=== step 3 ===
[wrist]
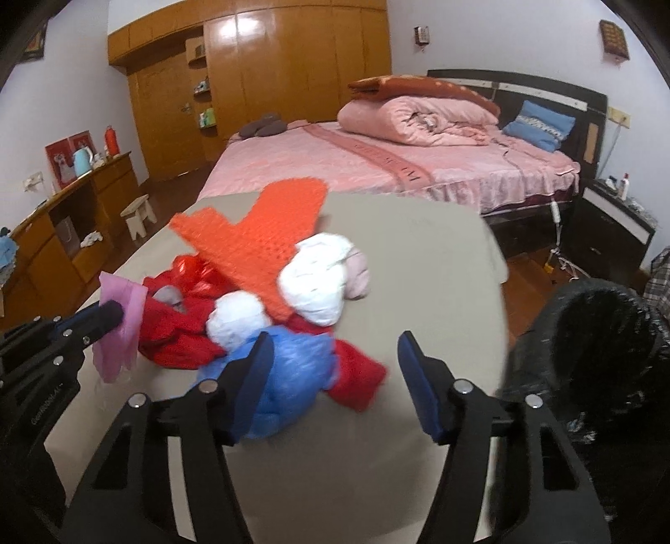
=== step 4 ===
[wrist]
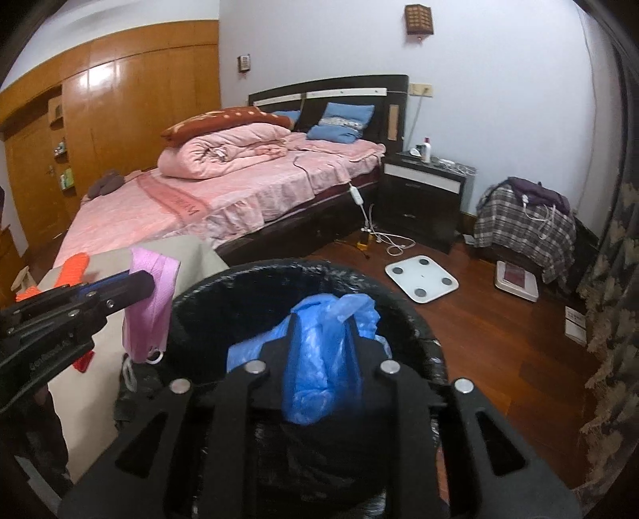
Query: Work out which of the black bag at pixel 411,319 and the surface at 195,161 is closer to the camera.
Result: The black bag at pixel 411,319.
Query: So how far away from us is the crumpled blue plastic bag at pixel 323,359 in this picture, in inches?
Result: 4.3 inches.
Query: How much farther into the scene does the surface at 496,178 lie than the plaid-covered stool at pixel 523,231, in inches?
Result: 8.3 inches.
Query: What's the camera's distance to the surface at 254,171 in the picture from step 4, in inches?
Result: 43.5 inches.
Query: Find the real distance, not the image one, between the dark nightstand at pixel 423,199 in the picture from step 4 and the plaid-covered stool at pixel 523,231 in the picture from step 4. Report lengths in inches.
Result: 23.7 inches.
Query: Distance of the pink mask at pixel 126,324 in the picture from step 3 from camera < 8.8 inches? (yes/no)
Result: Yes.
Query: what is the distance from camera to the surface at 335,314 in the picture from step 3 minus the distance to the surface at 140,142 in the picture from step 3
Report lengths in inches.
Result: -91.0 inches.
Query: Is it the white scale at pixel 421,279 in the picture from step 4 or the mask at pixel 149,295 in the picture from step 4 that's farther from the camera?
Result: The white scale.
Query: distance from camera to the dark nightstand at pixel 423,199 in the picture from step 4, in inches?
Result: 48.1 inches.
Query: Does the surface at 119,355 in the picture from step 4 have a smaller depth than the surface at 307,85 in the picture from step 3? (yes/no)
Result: Yes.
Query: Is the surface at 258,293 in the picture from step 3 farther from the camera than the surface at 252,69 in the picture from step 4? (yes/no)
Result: No.
